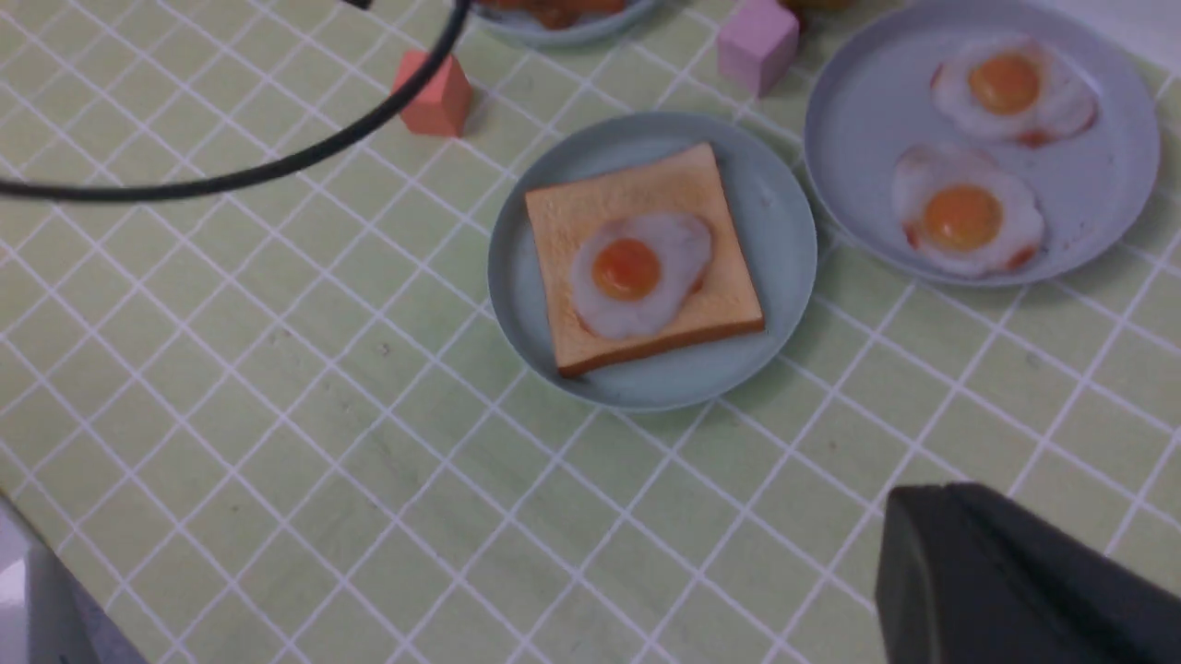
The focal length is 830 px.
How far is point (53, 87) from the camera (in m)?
0.633
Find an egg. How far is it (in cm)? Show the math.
Position in the image: (641, 261)
Edge pixels: (570, 285), (706, 267)
Apparent size = sqrt((706 - 570)^2 + (285 - 267)^2) = 137 px
Real size: about 7.7 cm
Distance from the camera = focal length * real size / apparent size = 830 * 7.7 / 137 = 46.6 cm
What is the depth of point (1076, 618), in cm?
7.7
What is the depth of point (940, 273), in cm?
45.4
